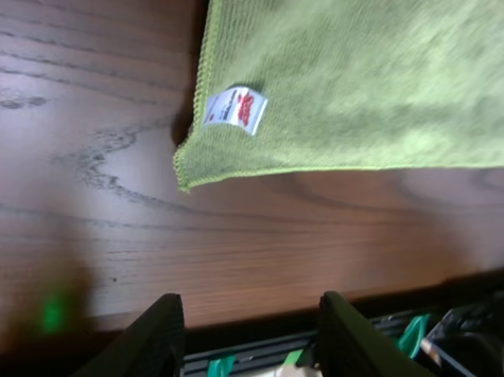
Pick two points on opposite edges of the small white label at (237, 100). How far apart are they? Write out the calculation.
Actual size ≈ 1.9 cm
Opposite edges: (232, 124), (240, 87)
Size in pixels = √((240 − 232)² + (124 − 87)²) = 38 px
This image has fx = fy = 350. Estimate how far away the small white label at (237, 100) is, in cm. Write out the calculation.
Distance = focal length × actual size / size in pixels = 350 × 1.9 / 38 = 17.5 cm
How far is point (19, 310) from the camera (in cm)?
21.7
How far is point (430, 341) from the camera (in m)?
0.398
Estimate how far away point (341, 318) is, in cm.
7.2
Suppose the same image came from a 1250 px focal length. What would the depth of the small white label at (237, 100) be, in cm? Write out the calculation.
Distance = focal length × actual size / size in pixels = 1250 × 1.9 / 38 = 62.5 cm
